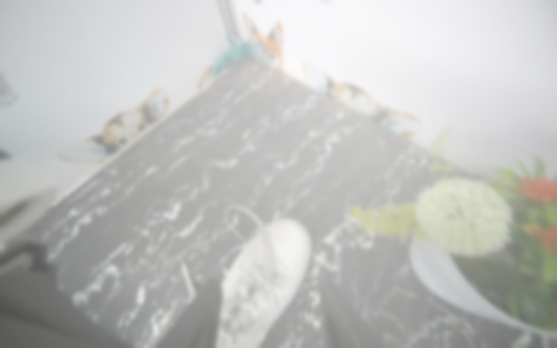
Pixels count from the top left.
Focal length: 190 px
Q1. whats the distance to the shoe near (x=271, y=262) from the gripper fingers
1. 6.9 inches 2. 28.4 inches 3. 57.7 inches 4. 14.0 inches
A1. 1.

